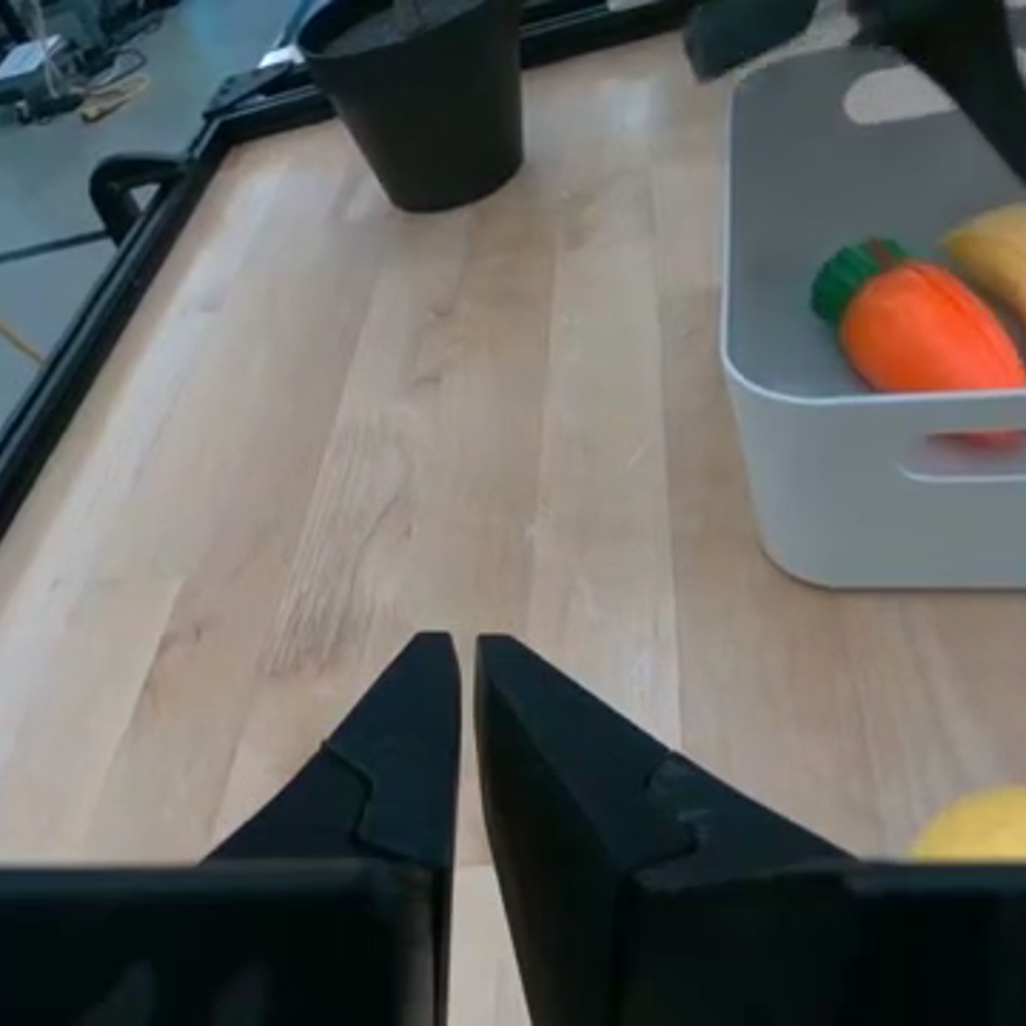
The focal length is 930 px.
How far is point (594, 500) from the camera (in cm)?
32.8
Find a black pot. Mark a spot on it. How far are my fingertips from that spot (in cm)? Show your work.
Where the fingertips would meet: at (472, 683), depth ~ 11.0 cm
Black pot: at (423, 104), depth ~ 45.5 cm
Ahead = object depth - fingertip depth = 45.5 - 11.0 = 34.5 cm
Right of the fingertips ~ 0.8 cm
Down from the fingertips ~ -22.6 cm
Total distance = sqrt(ahead**2 + right**2 + down**2) = sqrt(34.5**2 + 0.8**2 + (-22.6)**2) = 41.3 cm
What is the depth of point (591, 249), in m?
0.43
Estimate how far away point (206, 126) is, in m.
0.67
